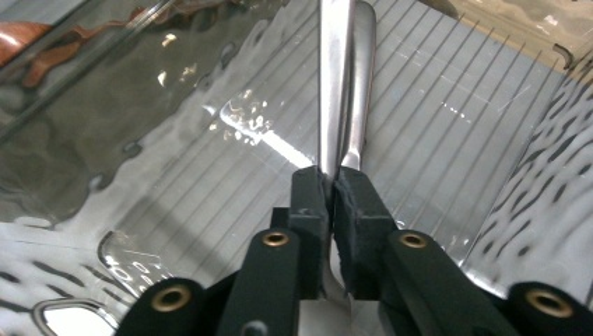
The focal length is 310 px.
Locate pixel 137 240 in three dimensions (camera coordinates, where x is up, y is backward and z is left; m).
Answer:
(-0.037, -0.153, 0.080)

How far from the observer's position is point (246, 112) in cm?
17.3

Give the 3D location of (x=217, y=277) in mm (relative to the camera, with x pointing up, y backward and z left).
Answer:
(-53, -145, 38)

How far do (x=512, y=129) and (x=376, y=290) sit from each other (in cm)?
14.1

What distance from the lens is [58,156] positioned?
130 mm

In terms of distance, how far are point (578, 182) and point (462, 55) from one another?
0.341 feet

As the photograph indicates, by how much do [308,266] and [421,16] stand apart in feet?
0.610

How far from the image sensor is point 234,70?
17.0 cm

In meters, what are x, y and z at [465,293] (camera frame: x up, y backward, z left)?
(-0.022, -0.054, -0.030)

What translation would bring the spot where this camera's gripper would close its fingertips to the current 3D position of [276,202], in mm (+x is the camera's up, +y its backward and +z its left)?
(-11, -44, 19)

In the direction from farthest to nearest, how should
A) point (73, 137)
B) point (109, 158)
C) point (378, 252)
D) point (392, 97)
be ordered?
point (392, 97)
point (109, 158)
point (73, 137)
point (378, 252)

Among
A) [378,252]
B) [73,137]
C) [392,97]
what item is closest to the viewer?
[378,252]

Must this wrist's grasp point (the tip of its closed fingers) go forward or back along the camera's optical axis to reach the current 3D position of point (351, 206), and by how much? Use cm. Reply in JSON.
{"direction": "back", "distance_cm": 3.3}

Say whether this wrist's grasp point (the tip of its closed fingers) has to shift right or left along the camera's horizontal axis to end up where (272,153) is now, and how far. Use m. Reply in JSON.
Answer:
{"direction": "left", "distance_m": 0.022}

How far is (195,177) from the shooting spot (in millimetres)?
162

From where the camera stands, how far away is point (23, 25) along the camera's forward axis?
0.584 ft

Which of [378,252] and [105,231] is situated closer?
[378,252]

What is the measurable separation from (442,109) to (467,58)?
40 millimetres

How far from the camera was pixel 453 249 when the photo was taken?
145mm

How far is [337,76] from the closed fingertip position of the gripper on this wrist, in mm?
40

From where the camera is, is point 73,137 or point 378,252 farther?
point 73,137

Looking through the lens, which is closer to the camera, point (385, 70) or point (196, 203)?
point (196, 203)

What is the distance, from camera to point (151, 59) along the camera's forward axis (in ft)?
0.435

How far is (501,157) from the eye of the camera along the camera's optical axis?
0.159 meters

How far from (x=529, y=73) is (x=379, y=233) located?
16.9cm

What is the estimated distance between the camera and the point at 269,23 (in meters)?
0.172

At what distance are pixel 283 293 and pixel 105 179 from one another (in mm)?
145
